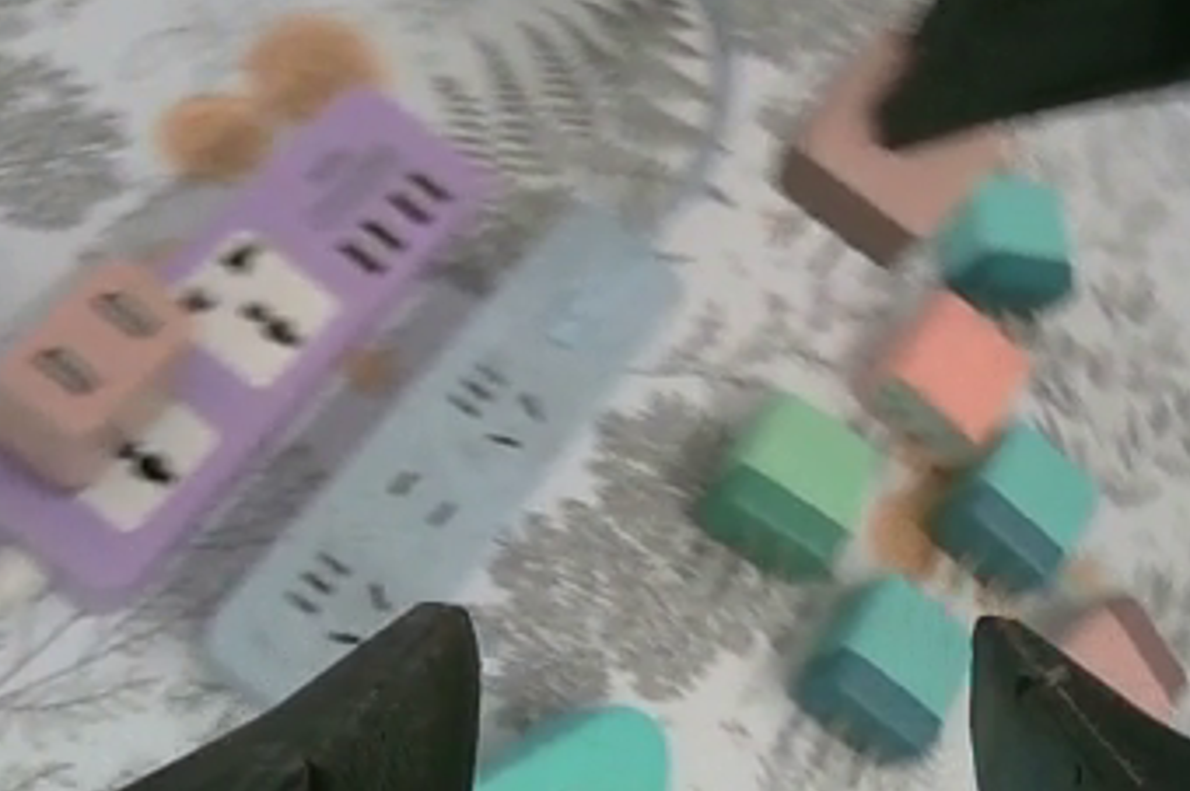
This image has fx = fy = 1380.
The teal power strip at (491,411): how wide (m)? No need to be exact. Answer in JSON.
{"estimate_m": 0.04}
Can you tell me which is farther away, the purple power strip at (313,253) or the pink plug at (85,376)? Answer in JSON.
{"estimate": "purple power strip"}
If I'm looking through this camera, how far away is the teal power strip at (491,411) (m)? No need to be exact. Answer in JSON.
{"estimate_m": 0.38}
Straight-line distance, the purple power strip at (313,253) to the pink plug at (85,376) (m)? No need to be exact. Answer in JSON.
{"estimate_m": 0.09}
